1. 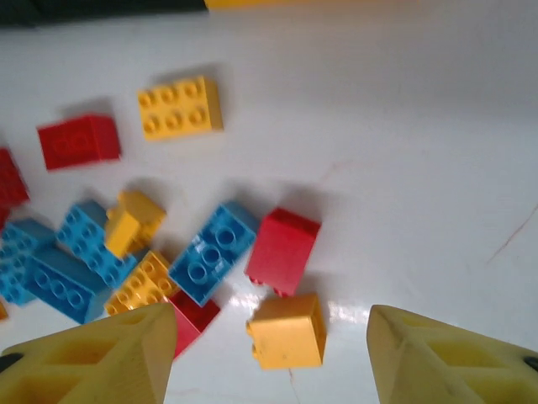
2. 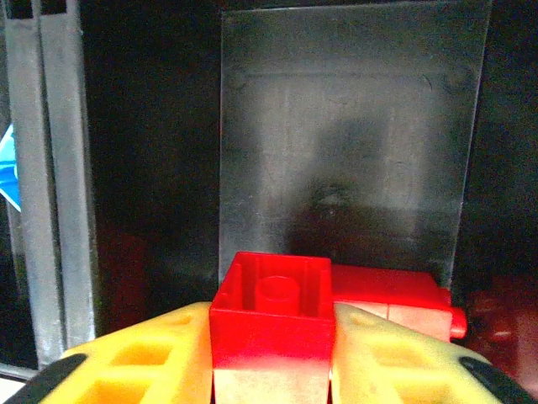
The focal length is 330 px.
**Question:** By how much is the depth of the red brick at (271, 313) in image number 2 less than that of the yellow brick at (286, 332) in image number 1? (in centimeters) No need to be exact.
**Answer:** 11 cm

